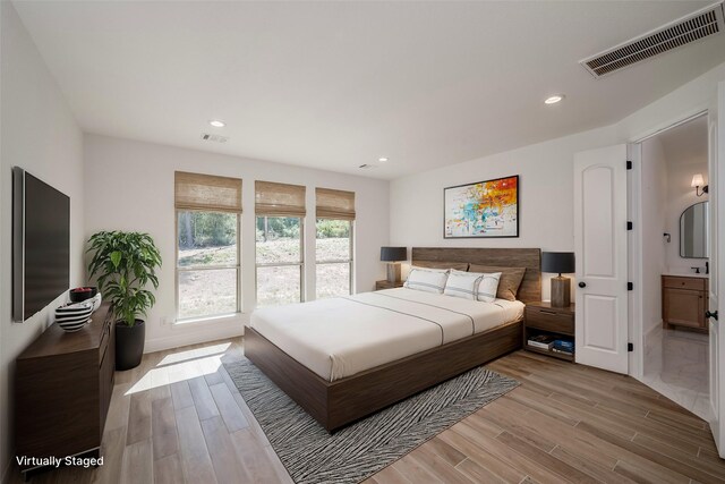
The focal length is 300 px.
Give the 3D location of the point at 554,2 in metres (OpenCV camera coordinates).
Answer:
(0.99, -1.23, 1.56)

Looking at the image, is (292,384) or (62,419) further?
(292,384)

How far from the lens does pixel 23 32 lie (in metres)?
1.73

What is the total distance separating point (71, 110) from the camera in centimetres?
282

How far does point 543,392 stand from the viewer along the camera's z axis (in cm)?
269

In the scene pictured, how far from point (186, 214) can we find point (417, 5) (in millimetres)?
3730

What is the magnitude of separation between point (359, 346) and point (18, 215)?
7.23 feet

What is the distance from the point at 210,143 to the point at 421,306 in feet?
10.7

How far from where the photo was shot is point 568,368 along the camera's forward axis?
3174 millimetres

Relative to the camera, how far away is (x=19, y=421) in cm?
165

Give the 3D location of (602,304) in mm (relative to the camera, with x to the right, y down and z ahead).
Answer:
(2453, 638, 3113)

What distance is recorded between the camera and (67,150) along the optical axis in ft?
8.87

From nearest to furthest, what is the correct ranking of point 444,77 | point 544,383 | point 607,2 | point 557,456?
1. point 607,2
2. point 557,456
3. point 444,77
4. point 544,383

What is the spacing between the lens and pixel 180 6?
157 centimetres

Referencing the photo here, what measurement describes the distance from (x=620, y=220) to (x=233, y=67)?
3709 millimetres

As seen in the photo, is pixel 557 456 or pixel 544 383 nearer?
pixel 557 456

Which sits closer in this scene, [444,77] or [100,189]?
[444,77]

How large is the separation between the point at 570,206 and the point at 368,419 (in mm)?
3311

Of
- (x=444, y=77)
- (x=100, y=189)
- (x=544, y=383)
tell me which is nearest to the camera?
(x=444, y=77)

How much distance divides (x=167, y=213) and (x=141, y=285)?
3.03ft

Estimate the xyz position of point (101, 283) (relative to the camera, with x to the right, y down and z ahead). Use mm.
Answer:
(-2818, 452, 3281)

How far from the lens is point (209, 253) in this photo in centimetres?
423

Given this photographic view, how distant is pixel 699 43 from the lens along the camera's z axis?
1891mm
